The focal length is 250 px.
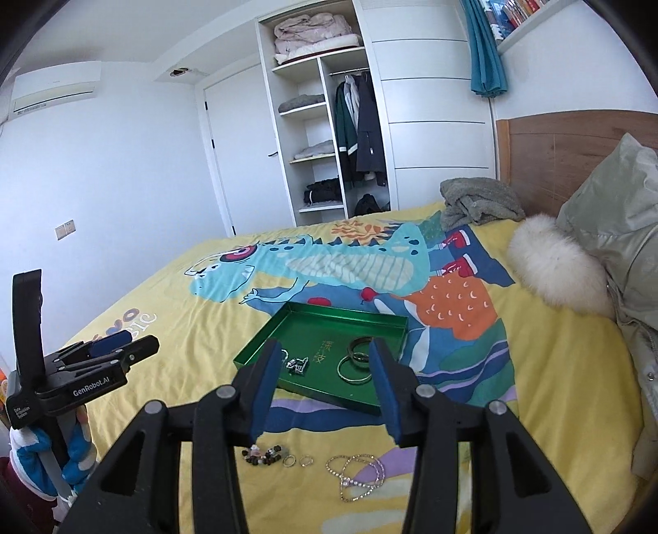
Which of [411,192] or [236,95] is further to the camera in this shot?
[236,95]

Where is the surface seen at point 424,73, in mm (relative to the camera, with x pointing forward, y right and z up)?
(1071, 597, 1233)

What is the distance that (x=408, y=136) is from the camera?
1318mm

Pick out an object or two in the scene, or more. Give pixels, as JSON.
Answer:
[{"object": "rhinestone chain", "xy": [356, 473]}]

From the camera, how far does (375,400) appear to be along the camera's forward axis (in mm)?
375

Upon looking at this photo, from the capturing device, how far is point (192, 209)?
222.2 centimetres

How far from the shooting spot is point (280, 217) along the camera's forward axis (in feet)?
8.121

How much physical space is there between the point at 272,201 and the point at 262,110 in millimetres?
932

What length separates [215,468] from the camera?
0.046 meters

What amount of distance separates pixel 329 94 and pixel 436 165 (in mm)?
863

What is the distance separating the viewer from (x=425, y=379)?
0.374 m

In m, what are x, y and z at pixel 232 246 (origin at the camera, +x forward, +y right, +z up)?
(1.283, -0.496, 0.164)

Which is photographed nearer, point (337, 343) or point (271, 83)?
point (337, 343)

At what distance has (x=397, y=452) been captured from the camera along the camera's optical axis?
0.278 metres

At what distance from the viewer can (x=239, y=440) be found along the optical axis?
0.065 m

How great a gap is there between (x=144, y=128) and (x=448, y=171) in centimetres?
246.8

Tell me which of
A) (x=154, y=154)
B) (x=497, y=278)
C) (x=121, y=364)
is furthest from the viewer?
(x=154, y=154)

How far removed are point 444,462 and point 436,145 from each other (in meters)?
1.646
